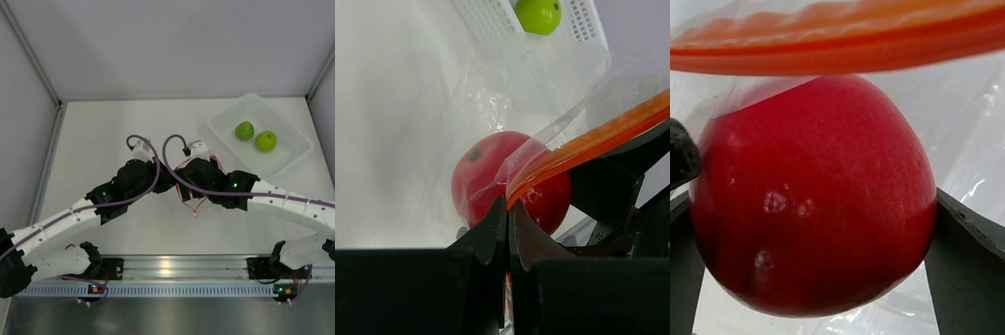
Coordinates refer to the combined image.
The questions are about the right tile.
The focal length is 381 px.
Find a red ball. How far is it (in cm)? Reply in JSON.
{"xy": [811, 195], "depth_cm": 9.6}
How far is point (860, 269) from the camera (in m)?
0.098
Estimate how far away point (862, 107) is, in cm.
10.9
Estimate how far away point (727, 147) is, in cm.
10.3
